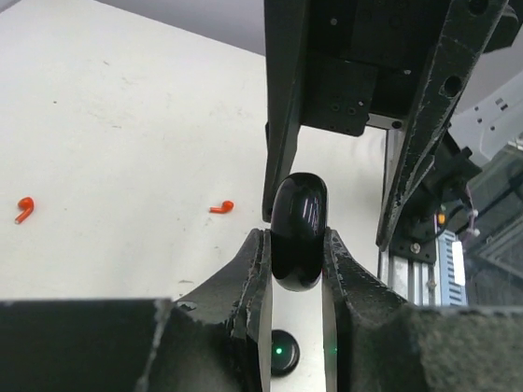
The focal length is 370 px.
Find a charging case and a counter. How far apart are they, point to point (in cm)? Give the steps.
Charging case: at (299, 231), depth ≈ 13.2 cm
Counter: at (122, 124), depth ≈ 53.9 cm
Offset in the image plane ≈ 28.6 cm
Depth offset = 53.9 - 13.2 = 40.7 cm
Straight-line distance = sqrt(offset in the image plane^2 + depth offset^2) = sqrt(28.6^2 + 40.7^2) = 49.7 cm
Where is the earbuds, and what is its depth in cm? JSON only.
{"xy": [223, 207], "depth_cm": 49.2}
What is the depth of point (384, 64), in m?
0.19
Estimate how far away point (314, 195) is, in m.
0.14
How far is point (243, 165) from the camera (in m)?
0.55
